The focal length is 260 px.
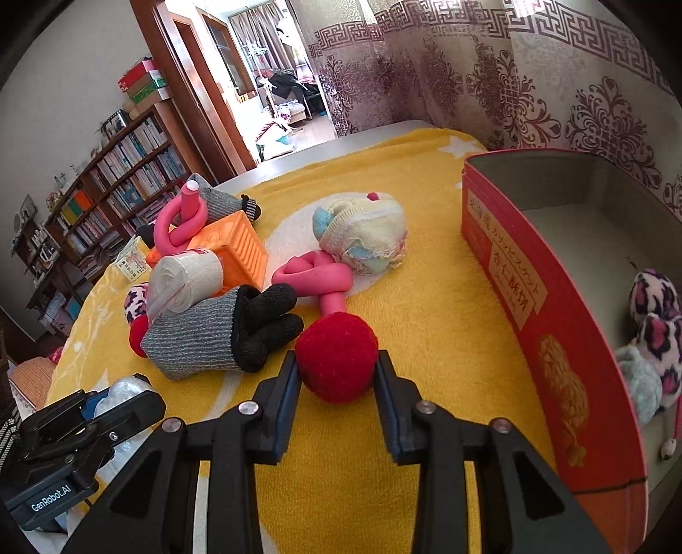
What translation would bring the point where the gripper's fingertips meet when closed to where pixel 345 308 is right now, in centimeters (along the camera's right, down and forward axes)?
(0.4, -2.6, 2.8)

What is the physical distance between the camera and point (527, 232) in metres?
0.09

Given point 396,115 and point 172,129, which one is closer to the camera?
point 396,115

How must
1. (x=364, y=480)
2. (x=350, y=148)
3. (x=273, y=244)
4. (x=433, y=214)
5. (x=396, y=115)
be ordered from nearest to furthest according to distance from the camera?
1. (x=364, y=480)
2. (x=433, y=214)
3. (x=273, y=244)
4. (x=350, y=148)
5. (x=396, y=115)

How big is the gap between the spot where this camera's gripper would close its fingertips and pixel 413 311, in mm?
57

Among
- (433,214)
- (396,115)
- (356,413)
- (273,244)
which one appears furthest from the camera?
(396,115)

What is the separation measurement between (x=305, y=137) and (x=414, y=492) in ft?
11.82

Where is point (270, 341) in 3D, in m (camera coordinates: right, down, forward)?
(-0.037, 0.029, 0.144)

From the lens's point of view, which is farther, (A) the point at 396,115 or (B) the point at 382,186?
(A) the point at 396,115

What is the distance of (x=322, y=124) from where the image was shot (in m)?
3.28

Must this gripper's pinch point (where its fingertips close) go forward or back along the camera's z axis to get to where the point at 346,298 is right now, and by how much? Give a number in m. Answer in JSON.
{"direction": "forward", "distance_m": 0.046}

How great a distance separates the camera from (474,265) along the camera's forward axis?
0.525 feet

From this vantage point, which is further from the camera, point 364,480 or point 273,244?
point 273,244

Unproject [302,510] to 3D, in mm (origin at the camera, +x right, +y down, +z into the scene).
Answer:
(-16, 105, 91)

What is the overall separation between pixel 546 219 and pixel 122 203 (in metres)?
2.12

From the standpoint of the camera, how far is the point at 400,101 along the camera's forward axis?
446mm

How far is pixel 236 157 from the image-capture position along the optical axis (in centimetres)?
162.4

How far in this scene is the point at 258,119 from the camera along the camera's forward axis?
302.4cm

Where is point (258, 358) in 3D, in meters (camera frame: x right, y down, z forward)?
(-0.044, 0.039, 0.141)

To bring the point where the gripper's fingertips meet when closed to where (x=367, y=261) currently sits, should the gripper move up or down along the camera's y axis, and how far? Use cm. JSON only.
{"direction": "up", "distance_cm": 5.5}

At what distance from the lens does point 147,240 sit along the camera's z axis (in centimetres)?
37.9

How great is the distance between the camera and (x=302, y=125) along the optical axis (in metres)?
3.52

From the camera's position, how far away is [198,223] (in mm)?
202

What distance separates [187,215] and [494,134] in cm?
42.9

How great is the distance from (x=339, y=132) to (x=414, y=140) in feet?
1.83

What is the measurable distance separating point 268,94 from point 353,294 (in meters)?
4.09
